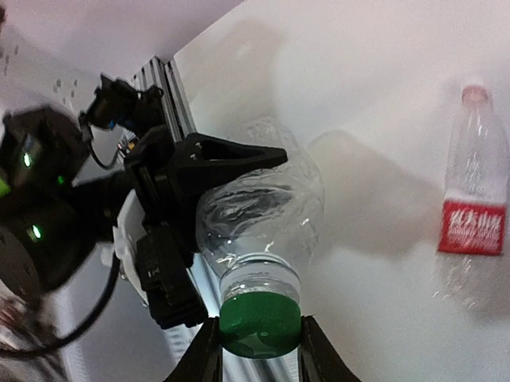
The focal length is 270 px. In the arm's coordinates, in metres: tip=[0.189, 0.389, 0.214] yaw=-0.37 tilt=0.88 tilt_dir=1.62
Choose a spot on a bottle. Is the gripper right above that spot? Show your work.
Bottle: pixel (243, 207)
Going straight down, the gripper lands at: (259, 329)
Offset right in the picture ≈ -0.028 m
Offset up in the picture ≈ 0.062 m
Picture right, in the arm's axes = (cos(yaw), sin(yaw)) = (cos(-0.37), sin(-0.37)) = (0.932, -0.362)
Picture up, in the arm's axes = (-sin(yaw), cos(yaw)) = (0.362, 0.932)
Move = offset right × picture right + offset up × picture up = -0.028 × (0.932, -0.362) + 0.062 × (0.362, 0.932) = (-0.004, 0.068) m
Target = tip + move = (0.189, 0.389) + (-0.004, 0.068) = (0.185, 0.457) m
Length of the move = √((-0.004)² + 0.068²) = 0.068 m
Lined up (within 0.02 m)? 0.068 ≥ 0.02, so no
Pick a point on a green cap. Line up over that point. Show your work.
Green cap: pixel (259, 321)
Going straight down, the gripper lands at: (259, 329)
Offset right in the picture ≈ 0.006 m
Offset up in the picture ≈ 0.004 m
Picture right, in the arm's axes = (cos(yaw), sin(yaw)) = (cos(-0.37), sin(-0.37)) = (0.932, -0.362)
Picture up, in the arm's axes = (-sin(yaw), cos(yaw)) = (0.362, 0.932)
Move = offset right × picture right + offset up × picture up = 0.006 × (0.932, -0.362) + 0.004 × (0.362, 0.932) = (0.007, 0.002) m
Target = tip + move = (0.189, 0.389) + (0.007, 0.002) = (0.196, 0.391) m
Length of the move = √(0.007² + 0.002²) = 0.007 m
Lined up to begin with (within 0.02 m)? 0.007 < 0.02, so yes
